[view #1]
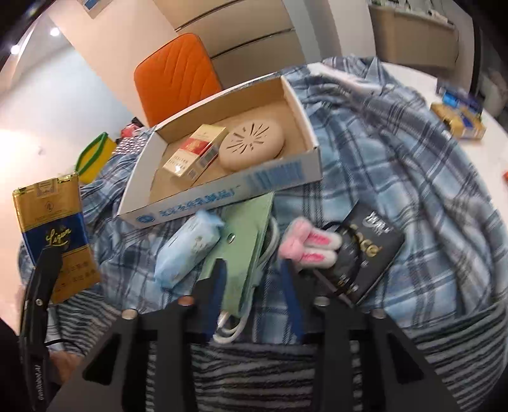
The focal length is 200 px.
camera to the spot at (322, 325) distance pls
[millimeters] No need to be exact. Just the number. 60
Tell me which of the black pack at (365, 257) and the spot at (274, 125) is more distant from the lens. spot at (274, 125)
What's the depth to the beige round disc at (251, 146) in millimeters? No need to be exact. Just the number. 208
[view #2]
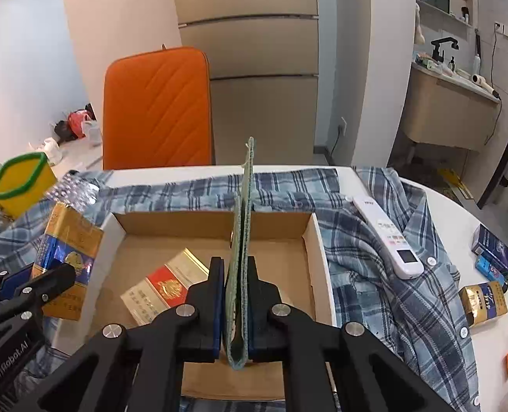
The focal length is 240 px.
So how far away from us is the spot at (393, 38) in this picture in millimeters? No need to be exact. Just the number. 712
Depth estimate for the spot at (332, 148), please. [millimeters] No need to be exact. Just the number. 1485
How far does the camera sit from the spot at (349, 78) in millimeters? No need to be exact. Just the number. 1066
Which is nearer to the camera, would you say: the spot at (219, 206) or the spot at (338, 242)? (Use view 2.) spot at (338, 242)
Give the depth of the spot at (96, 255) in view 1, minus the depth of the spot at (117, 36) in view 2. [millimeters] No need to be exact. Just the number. -777
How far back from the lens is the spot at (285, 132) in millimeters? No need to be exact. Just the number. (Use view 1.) 222
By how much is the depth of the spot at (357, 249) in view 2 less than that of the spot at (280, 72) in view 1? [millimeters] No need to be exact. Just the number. 73
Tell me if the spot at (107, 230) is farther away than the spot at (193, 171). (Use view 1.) yes
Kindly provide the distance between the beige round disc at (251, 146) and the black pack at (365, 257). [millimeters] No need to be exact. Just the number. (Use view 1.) 161
